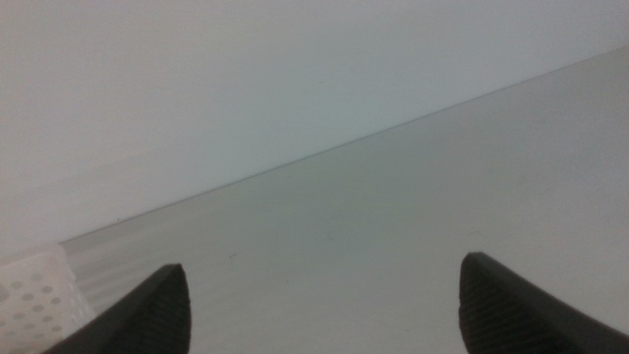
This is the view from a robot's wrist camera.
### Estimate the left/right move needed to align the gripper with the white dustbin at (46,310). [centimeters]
Left: 23.2 centimeters

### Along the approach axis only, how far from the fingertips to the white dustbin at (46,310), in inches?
8.5 inches

